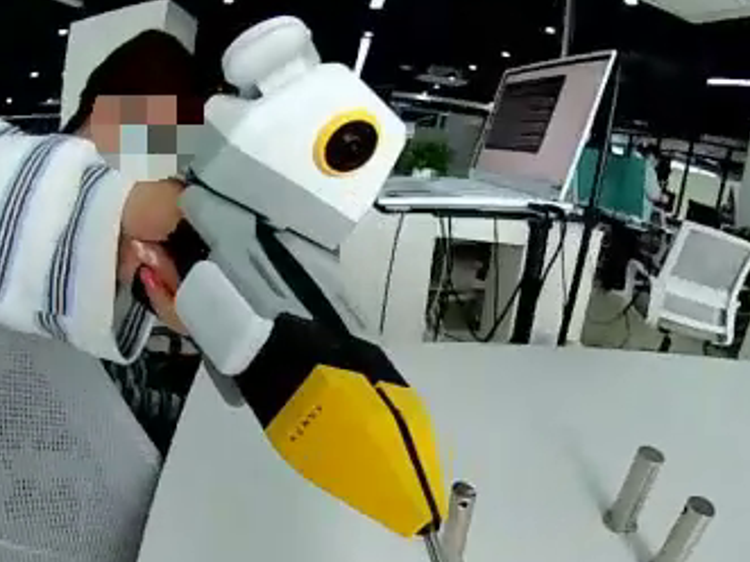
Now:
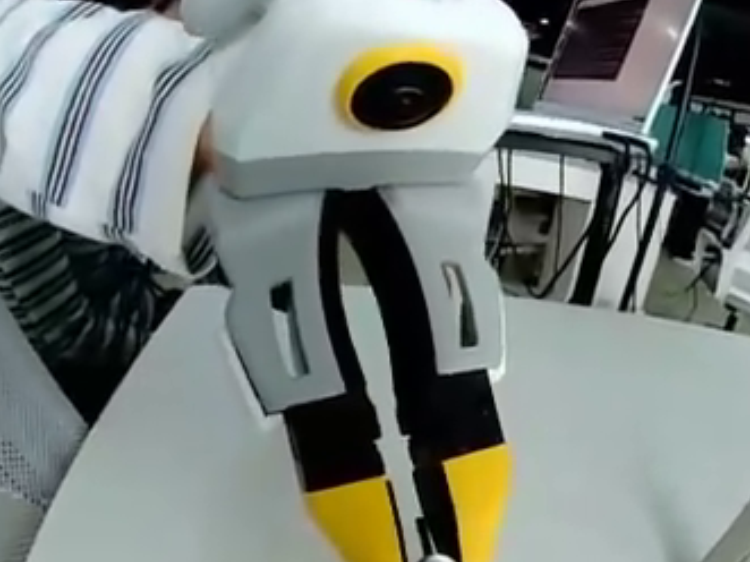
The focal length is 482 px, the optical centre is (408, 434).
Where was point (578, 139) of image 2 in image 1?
[506, 210]
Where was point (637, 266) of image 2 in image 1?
[570, 305]
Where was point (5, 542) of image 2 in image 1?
[111, 540]
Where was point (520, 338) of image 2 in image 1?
[473, 374]
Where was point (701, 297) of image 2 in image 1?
[633, 324]
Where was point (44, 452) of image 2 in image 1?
[131, 480]
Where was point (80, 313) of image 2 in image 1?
hidden
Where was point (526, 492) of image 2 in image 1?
[492, 473]
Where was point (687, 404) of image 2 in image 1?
[606, 409]
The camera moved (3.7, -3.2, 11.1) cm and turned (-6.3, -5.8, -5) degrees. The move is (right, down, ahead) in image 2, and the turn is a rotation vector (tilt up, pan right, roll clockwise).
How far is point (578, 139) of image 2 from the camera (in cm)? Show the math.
Same point in image 1: (506, 210)
Lens distortion: too large to triangulate
Depth ≈ 39.3 cm
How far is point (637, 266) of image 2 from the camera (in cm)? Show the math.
Same point in image 1: (570, 305)
Lens distortion: too large to triangulate
Depth ≈ 161.6 cm
